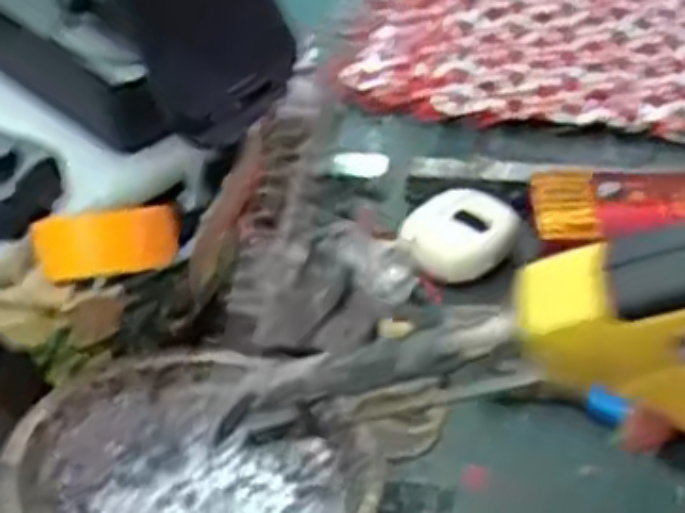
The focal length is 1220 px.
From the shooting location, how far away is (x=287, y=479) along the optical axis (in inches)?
17.69

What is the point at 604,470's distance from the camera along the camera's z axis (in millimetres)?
473

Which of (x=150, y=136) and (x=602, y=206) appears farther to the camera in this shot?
(x=602, y=206)

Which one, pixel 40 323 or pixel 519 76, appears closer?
pixel 40 323

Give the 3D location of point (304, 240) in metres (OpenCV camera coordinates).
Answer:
(-0.019, -0.008, 0.581)

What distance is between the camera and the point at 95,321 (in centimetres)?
45.0

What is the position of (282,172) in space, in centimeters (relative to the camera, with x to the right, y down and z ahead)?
(-2.9, -3.9, 56.3)

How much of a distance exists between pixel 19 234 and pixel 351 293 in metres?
0.153

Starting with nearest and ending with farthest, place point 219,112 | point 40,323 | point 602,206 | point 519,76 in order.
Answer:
1. point 40,323
2. point 219,112
3. point 602,206
4. point 519,76

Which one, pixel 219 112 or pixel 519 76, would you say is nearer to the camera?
pixel 219 112

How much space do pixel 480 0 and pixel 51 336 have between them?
0.451 metres

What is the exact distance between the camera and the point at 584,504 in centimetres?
45.9

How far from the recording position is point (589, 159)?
2.166 ft

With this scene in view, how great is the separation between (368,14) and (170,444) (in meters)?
0.435

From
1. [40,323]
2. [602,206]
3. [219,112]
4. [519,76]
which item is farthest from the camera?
[519,76]

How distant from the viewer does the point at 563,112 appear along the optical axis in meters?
0.689

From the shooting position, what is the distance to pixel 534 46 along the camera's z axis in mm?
751

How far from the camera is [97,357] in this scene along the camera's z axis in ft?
1.473

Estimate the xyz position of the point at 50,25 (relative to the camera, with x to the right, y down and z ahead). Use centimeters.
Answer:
(-12.9, -10.1, 52.4)

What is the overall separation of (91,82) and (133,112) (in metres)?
0.024

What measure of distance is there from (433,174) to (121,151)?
0.568ft

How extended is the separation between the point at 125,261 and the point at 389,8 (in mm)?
418

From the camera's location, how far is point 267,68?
1.664 feet
